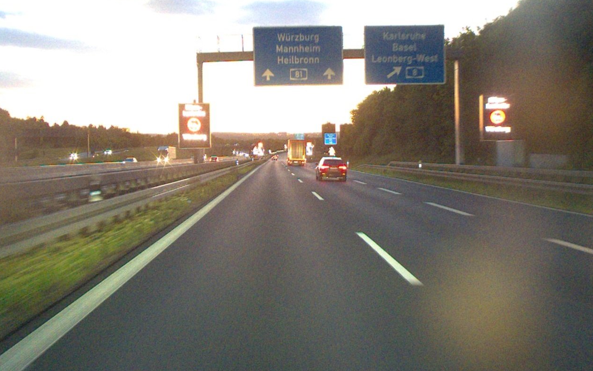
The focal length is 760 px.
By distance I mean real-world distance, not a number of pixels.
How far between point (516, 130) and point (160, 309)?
4094cm

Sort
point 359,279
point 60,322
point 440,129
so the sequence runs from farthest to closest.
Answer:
1. point 440,129
2. point 359,279
3. point 60,322

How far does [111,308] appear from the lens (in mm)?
7713

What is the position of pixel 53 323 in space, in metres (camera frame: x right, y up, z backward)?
(-2.23, -1.20, -7.02)

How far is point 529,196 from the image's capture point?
98.6 ft

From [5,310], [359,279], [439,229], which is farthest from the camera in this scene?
[439,229]

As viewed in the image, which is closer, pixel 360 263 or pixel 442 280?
pixel 442 280

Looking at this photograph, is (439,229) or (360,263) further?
(439,229)

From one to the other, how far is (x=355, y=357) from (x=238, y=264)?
5.07m

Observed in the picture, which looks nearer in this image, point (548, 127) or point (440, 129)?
point (548, 127)

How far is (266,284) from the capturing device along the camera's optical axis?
926 cm

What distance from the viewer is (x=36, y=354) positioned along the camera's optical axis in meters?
5.91

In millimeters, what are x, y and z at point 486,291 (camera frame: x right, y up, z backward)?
(2263, -1192, -9122)

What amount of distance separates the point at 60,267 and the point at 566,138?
37.7 m

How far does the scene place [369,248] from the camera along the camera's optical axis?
42.2 ft

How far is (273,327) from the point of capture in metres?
6.97

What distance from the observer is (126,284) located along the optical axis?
29.9 feet

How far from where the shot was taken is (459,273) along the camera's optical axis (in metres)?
10.2

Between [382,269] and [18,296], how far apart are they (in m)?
4.77

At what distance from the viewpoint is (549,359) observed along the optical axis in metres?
5.95

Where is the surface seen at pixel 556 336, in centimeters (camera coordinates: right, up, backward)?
(229, -126, -678)

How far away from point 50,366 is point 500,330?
385 cm

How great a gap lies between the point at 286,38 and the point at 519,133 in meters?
15.1
